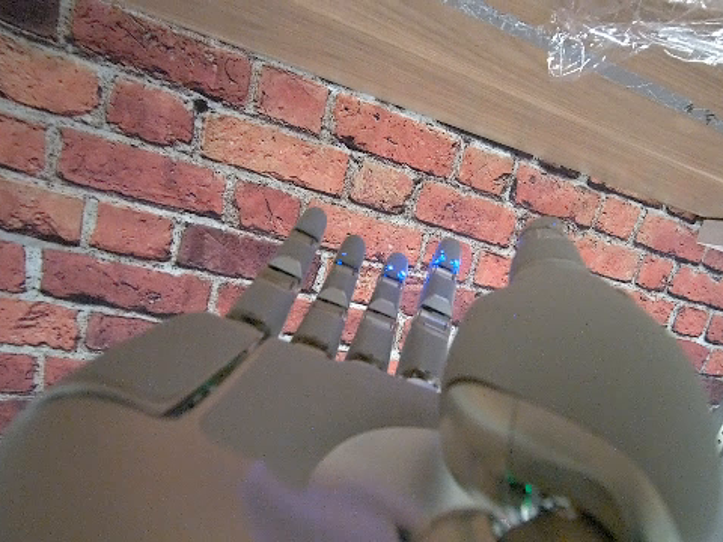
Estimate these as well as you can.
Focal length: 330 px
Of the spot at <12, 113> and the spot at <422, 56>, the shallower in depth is the spot at <422, 56>.
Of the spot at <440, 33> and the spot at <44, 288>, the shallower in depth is the spot at <440, 33>.
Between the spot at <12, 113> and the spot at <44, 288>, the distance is 18.9 centimetres.
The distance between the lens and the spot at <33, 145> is 43.2 centimetres.
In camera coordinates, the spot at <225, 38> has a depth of 42.3 centimetres.
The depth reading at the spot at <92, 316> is 48.1 centimetres.
